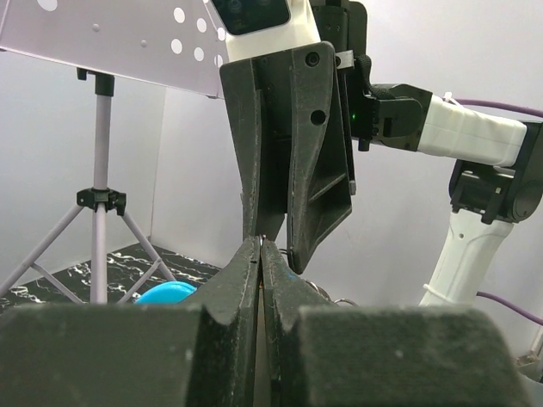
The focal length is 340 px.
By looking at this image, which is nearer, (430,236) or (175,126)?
(430,236)

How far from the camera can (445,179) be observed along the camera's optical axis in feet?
2.407

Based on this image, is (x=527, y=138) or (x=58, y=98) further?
(x=58, y=98)

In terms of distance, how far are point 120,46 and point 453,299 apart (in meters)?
0.564

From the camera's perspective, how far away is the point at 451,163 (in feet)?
2.380

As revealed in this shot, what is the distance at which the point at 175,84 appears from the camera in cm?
49.9

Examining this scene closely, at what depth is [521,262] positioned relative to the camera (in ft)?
2.333

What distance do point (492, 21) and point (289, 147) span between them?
0.710m

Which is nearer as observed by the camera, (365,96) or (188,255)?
(365,96)

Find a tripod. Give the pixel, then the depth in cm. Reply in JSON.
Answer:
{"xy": [97, 203], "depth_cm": 47.8}

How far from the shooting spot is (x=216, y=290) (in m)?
0.086

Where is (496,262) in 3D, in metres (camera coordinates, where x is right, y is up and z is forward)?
(0.486, -0.128, 0.727)

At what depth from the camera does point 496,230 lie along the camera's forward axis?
1.462 ft

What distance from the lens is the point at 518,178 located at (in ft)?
1.366

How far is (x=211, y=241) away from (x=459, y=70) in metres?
0.737

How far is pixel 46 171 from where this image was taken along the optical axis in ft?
2.248

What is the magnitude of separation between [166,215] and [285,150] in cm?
88.7

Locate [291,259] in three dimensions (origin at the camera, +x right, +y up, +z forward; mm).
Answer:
(9, -25, 152)
